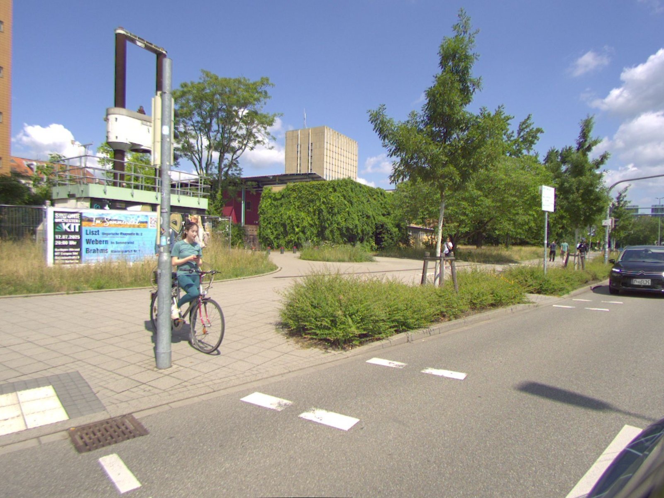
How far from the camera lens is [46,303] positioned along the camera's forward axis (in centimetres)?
757

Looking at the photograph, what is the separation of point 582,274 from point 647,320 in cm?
809

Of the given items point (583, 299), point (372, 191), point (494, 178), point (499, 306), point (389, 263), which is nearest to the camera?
point (499, 306)

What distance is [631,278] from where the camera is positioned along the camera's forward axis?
13.8 meters

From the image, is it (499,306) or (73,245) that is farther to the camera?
(73,245)

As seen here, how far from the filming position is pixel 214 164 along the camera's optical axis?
1691 inches

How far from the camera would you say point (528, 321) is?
8445mm

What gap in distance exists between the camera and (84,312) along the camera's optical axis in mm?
7051

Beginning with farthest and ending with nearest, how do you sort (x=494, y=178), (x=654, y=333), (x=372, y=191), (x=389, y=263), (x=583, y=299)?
(x=372, y=191)
(x=494, y=178)
(x=389, y=263)
(x=583, y=299)
(x=654, y=333)

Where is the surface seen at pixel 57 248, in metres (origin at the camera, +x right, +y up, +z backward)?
(-7.71, 0.00, -11.10)

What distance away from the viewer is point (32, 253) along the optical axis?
34.8 ft

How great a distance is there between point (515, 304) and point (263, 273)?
775 centimetres

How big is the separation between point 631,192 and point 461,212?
1707 centimetres

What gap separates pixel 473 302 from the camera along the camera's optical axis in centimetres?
930

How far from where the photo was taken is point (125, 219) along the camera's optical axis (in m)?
12.5

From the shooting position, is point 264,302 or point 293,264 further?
point 293,264

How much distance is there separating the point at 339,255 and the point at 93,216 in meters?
13.7

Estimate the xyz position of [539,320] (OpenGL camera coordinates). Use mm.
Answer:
(4171, -1376, -8607)

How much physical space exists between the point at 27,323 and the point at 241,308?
3.57 metres

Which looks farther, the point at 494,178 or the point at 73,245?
the point at 494,178

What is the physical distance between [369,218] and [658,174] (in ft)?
60.6

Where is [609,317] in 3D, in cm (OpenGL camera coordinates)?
(578, -137, -901)

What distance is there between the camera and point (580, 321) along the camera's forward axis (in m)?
8.54
